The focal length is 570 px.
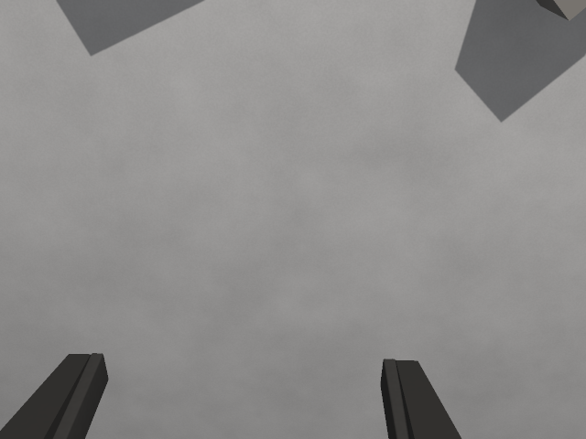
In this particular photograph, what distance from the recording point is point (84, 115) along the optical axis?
24.7cm

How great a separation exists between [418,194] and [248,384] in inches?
5.92

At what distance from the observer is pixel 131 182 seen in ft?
0.862

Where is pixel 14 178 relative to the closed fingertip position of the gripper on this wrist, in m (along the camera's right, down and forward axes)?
(-0.120, -0.047, 0.155)

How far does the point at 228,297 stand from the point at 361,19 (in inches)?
5.98

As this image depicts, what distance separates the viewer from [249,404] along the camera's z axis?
0.335 m

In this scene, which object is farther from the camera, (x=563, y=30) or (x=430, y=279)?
(x=430, y=279)

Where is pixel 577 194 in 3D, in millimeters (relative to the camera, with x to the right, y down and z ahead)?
(130, -12, 260)

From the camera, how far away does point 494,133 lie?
24.6 cm

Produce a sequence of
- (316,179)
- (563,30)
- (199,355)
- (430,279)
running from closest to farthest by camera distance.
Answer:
(563,30)
(316,179)
(430,279)
(199,355)

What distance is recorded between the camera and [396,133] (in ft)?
0.811

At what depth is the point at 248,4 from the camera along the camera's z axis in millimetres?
222

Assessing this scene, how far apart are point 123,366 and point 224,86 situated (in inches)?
6.93

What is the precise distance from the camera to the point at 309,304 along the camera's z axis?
29.6 cm

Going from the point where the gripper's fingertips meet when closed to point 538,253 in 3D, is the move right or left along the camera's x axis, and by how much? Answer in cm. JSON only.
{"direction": "right", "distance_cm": 12.9}

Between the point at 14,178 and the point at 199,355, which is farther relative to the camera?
the point at 199,355

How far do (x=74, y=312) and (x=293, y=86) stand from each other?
6.70 inches

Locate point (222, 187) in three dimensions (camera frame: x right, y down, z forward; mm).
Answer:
(-33, -15, 263)

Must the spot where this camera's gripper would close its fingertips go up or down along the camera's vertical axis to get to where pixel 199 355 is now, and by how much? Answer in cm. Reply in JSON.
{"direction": "down", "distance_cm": 4.7}

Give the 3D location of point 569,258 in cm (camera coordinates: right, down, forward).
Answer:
(13.5, 1.9, 27.7)

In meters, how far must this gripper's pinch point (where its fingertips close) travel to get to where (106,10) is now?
0.173

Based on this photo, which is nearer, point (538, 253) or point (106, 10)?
point (106, 10)

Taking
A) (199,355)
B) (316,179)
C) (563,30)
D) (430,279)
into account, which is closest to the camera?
(563,30)

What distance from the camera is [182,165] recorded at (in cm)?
25.7

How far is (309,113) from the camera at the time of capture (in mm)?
244

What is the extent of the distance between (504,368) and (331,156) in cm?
16.1

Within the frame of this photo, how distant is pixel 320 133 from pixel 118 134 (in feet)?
0.291
